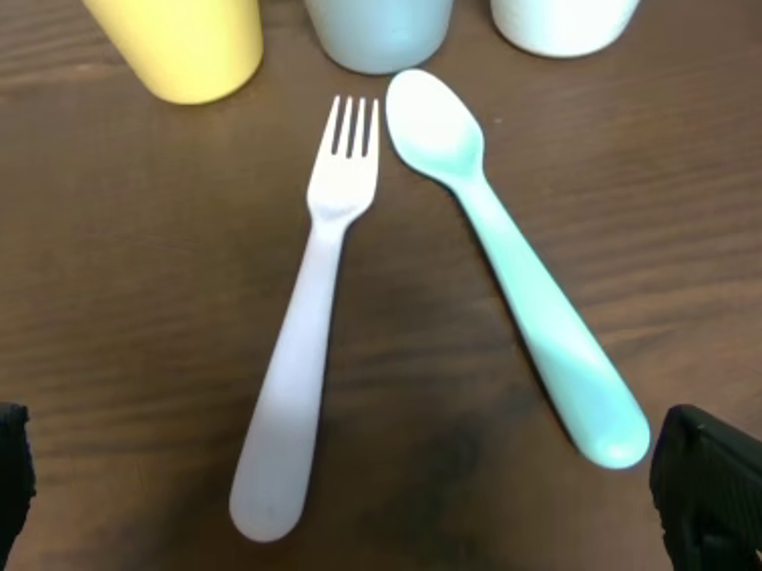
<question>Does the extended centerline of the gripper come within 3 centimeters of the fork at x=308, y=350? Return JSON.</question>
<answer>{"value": false}</answer>
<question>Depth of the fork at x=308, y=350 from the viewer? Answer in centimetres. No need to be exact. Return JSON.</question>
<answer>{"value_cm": 22}</answer>
